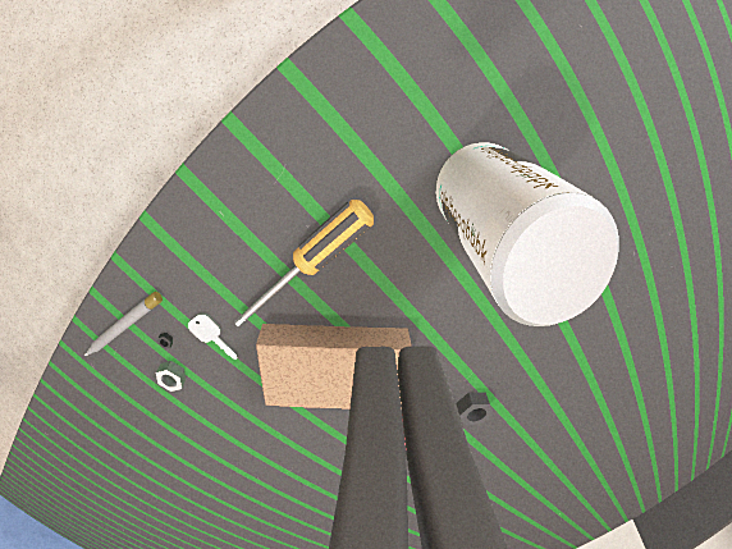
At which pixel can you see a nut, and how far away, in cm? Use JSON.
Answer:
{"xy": [163, 342], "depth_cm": 30.7}

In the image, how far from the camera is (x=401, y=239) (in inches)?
10.72

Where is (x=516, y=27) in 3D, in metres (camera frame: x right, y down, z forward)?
(0.098, -0.163, 0.199)

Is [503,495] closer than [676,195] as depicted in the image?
No

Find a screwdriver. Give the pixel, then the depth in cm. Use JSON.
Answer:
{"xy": [321, 247], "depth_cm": 24.7}

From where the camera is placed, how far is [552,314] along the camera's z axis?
0.522 feet

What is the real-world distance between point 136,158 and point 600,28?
1.173 meters

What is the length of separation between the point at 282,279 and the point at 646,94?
31.9cm

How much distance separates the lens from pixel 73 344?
0.310m

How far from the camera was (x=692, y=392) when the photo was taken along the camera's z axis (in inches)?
15.87

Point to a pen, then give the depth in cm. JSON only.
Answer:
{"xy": [126, 321], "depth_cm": 28.5}

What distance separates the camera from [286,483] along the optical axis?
42.7cm

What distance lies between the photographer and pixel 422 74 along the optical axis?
0.217 meters

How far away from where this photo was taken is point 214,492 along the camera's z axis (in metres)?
0.443

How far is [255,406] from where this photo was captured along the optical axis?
1.156ft

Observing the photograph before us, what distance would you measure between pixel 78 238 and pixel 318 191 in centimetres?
129.0

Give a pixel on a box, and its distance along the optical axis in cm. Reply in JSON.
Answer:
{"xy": [316, 361], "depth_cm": 28.7}

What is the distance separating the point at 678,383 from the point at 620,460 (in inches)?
6.83

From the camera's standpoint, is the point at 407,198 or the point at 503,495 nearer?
the point at 407,198

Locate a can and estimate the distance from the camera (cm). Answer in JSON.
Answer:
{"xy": [527, 233], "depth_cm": 13.9}

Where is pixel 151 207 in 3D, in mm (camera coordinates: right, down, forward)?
(-160, -51, 250)

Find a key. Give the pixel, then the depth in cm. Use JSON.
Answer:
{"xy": [209, 332], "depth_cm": 30.2}
